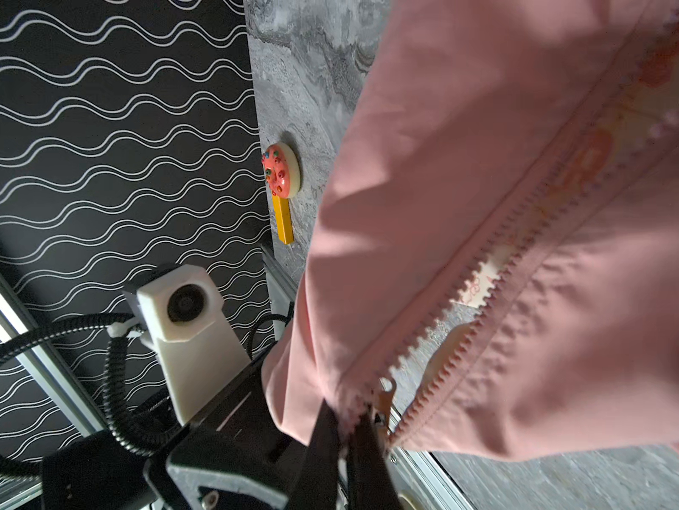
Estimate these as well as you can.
With respect to the gripper tips, the lateral displacement of the zipper teeth at (675, 115) is four inches to the right.
Relative to where the jaws point in the wrist view, the zipper teeth at (675, 115) is three inches up.
